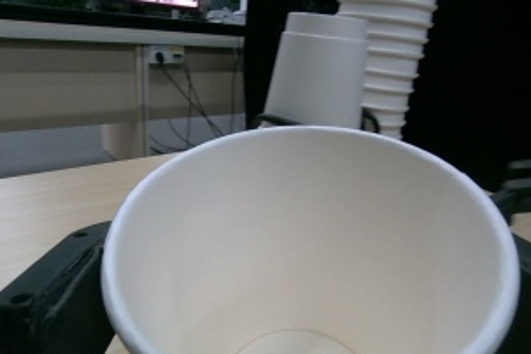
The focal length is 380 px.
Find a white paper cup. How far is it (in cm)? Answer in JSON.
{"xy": [312, 270], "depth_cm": 11.6}
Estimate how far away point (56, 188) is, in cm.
43.1
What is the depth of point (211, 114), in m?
2.01
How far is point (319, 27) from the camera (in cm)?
26.5
